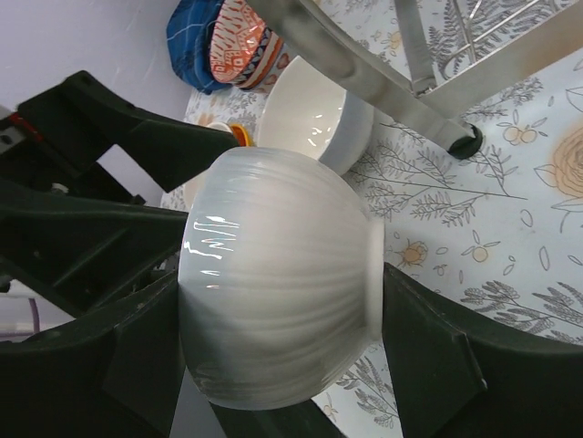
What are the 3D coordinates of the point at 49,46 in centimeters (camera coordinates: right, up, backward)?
(-44.0, 32.1, -64.2)

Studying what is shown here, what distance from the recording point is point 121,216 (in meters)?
0.166

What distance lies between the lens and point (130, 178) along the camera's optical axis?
77.7 centimetres

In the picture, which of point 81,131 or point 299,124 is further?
point 299,124

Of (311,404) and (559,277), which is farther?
(311,404)

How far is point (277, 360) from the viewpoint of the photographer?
0.119 metres

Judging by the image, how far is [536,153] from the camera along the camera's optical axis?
20.5 cm

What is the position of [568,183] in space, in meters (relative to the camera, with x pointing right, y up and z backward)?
(0.149, 0.021, -0.190)

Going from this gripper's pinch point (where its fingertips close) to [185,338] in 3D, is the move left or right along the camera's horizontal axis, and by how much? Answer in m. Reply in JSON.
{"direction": "left", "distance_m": 0.033}

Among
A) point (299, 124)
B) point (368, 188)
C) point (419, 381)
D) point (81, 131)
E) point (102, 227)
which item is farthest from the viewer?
point (299, 124)

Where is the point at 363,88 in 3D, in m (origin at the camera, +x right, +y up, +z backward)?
(0.037, 0.068, -0.182)

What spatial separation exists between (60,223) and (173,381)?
4.05 inches

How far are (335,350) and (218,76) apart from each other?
35.9 centimetres

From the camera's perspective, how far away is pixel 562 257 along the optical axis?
0.611 ft

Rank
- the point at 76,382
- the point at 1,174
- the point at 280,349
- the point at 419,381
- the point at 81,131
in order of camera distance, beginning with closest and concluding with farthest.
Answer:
the point at 76,382 → the point at 419,381 → the point at 280,349 → the point at 1,174 → the point at 81,131

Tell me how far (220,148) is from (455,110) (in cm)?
14.9

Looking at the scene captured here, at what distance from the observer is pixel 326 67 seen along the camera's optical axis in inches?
6.67

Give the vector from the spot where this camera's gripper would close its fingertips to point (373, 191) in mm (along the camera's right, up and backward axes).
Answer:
(69, 46, -151)

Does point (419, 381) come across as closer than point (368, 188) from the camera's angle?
Yes

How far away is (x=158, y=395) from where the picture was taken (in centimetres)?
9.8

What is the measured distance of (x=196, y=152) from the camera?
0.252 meters

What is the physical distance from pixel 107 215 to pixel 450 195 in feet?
0.688

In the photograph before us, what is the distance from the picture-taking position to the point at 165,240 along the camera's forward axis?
0.174m

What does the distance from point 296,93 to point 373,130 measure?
80 millimetres

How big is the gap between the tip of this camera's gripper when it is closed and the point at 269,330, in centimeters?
3.8

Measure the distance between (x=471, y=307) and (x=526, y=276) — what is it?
3.7 cm

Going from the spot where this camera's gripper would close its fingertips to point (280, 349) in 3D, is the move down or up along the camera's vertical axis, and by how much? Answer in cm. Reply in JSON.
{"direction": "down", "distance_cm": 2.3}
